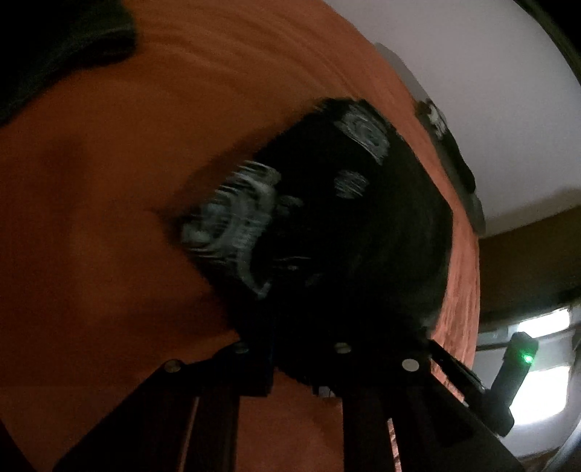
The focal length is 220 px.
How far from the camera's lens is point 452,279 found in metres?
0.371

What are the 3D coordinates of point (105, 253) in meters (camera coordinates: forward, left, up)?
(0.089, 0.097, -0.004)

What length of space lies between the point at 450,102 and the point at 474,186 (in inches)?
19.82

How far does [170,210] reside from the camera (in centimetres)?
11.5

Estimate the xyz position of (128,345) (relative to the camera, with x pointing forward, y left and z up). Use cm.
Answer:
(8.8, 8.5, -5.3)

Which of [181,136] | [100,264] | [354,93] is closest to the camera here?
[100,264]

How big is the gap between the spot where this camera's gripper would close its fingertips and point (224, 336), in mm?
43

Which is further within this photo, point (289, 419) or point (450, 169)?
point (450, 169)

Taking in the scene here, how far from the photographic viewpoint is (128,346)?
87mm

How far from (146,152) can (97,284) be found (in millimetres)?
82

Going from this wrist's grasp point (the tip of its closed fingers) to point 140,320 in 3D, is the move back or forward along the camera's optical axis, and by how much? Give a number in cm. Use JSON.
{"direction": "back", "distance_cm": 3.5}

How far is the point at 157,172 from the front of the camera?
0.367 ft

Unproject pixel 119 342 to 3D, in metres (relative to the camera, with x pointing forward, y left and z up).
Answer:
(0.085, 0.090, -0.051)

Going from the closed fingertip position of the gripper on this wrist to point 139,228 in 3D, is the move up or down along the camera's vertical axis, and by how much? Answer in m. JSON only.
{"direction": "up", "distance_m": 0.045}

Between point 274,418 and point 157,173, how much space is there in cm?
18.1

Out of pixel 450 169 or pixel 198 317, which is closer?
pixel 198 317

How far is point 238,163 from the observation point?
0.146 metres

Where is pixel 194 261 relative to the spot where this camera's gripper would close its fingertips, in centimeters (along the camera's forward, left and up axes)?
(-1.5, 5.2, 2.6)

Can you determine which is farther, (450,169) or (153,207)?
(450,169)

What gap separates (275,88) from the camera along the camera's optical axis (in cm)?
18.4

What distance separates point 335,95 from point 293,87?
0.269 feet

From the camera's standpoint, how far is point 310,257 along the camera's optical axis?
128 mm

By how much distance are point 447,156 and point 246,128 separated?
0.788 m

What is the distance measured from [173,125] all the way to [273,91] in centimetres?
11.3

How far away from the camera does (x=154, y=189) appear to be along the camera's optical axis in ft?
0.361

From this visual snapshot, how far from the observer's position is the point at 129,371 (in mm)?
83

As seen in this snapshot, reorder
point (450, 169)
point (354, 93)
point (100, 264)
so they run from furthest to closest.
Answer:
1. point (450, 169)
2. point (354, 93)
3. point (100, 264)
